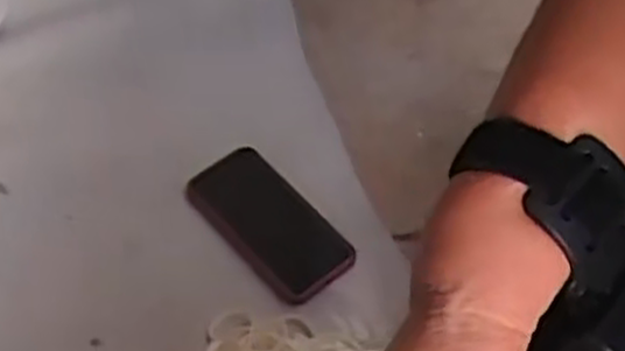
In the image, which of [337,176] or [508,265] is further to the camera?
[337,176]

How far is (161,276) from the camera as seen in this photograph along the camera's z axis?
0.84m

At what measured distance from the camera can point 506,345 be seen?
0.28 m

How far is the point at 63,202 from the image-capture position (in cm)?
86.3

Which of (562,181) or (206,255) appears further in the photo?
(206,255)

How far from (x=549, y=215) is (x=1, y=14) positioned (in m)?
0.81

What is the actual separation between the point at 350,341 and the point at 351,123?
28.8 cm

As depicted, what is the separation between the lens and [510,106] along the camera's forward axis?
12.26 inches

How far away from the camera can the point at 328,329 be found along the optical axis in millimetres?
819

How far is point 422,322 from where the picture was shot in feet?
0.94

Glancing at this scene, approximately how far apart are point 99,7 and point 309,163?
0.29 m

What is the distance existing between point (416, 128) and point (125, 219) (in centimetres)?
33.6

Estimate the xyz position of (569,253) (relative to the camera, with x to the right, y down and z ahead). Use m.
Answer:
(0.083, 0.025, 0.297)

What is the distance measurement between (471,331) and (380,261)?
59.0cm

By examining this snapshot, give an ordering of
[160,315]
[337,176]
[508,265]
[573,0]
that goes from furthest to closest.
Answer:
1. [337,176]
2. [160,315]
3. [573,0]
4. [508,265]

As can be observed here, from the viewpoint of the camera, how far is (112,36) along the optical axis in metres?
0.95

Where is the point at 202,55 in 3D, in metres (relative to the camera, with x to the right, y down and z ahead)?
(-0.114, -0.124, 0.944)

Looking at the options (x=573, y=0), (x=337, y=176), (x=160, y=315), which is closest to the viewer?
(x=573, y=0)

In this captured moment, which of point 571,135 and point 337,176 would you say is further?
point 337,176

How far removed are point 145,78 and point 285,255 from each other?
0.750 ft

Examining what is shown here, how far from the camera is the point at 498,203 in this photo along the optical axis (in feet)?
0.96

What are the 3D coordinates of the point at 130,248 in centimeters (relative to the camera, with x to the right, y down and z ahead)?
(-17.1, 6.9, 84.5)

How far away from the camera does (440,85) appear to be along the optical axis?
1.06 meters
